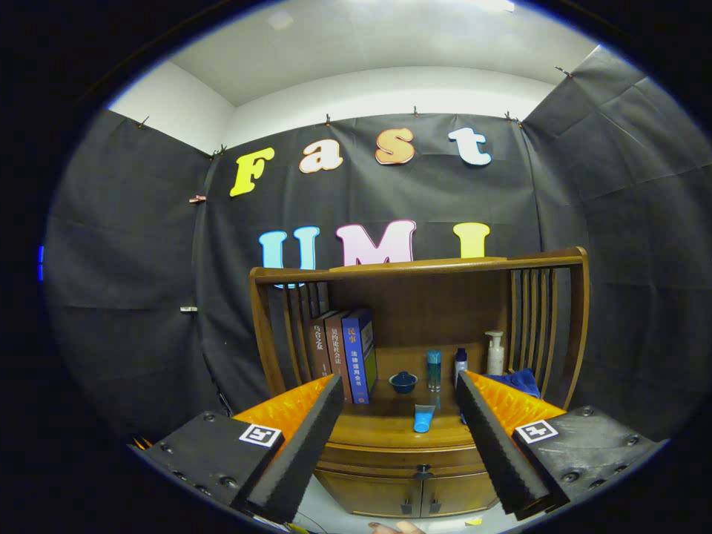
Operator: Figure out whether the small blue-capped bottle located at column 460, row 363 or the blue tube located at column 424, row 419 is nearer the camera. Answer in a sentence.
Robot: Between the blue tube located at column 424, row 419 and the small blue-capped bottle located at column 460, row 363, the one more in the foreground is the blue tube.
